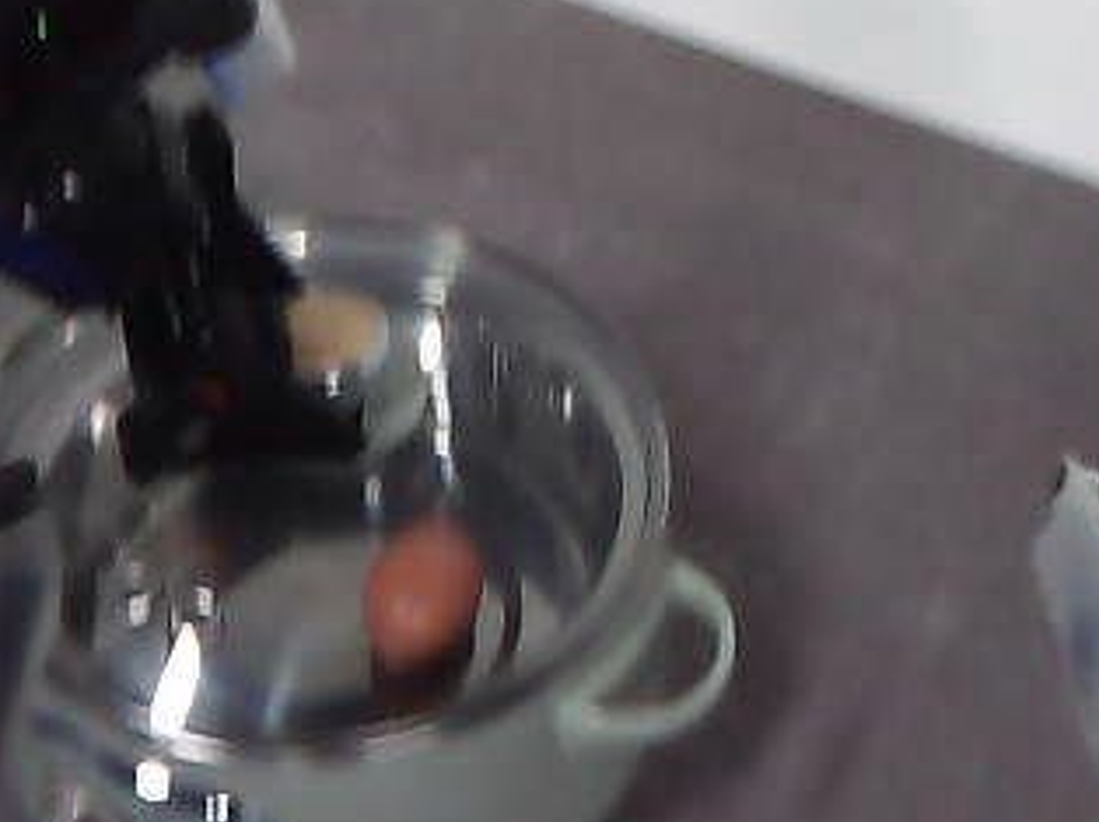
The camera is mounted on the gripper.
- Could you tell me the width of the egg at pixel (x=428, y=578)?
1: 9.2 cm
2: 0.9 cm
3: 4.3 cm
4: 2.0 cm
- 3: 4.3 cm
